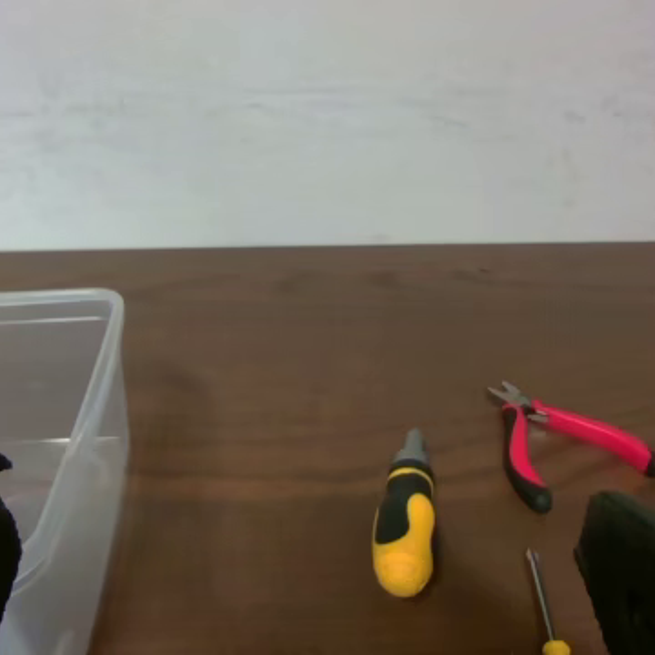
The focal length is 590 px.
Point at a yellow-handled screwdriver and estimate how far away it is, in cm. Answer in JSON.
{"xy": [404, 515], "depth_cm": 27.3}
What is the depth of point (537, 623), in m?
0.26
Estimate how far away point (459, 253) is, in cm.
59.5
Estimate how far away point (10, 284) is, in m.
0.55
